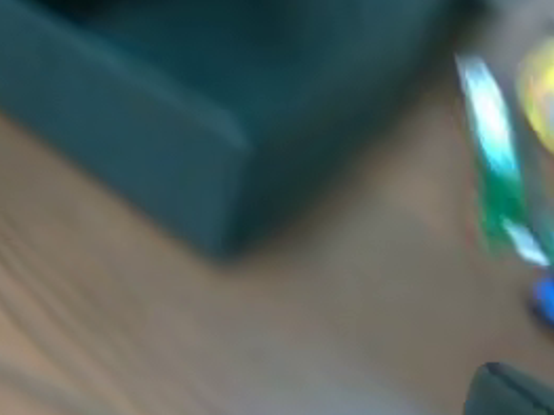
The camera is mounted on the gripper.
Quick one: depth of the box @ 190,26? 427 mm
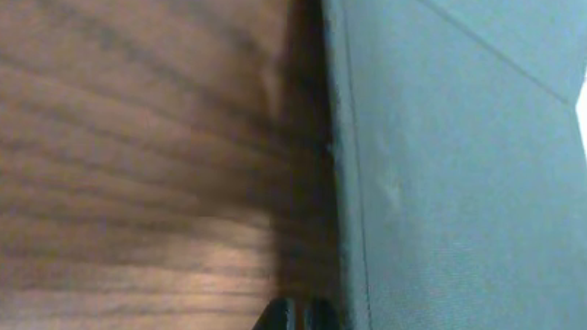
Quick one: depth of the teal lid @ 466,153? 152 mm
